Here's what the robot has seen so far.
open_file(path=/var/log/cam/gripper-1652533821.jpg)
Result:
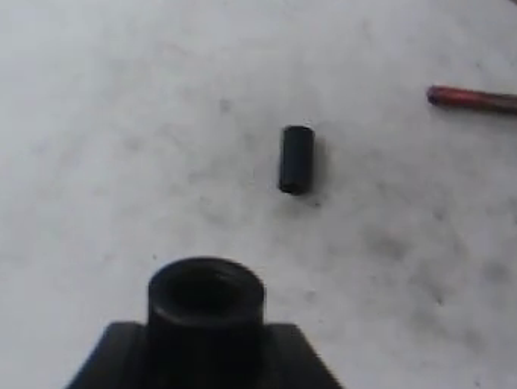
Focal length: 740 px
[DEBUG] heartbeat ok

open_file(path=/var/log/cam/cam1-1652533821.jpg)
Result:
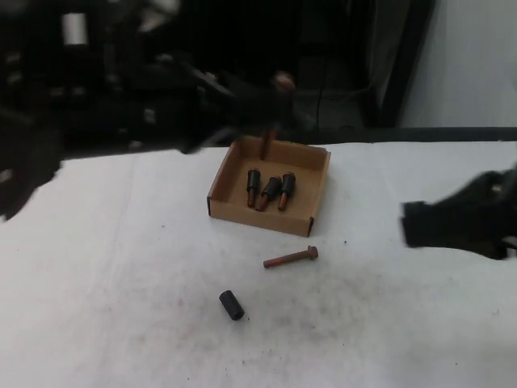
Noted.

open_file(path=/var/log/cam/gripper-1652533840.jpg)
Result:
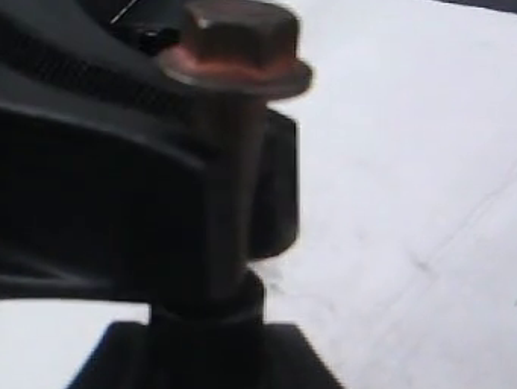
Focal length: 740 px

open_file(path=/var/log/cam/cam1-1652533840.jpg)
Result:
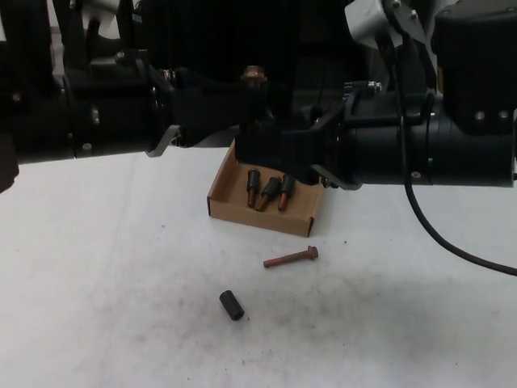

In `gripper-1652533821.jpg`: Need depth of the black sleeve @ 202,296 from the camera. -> It's about 114 millimetres away.
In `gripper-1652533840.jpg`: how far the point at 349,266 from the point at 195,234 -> That's roughly 396 millimetres.
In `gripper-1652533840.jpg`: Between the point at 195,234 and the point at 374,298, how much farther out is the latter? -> About 364 millimetres.
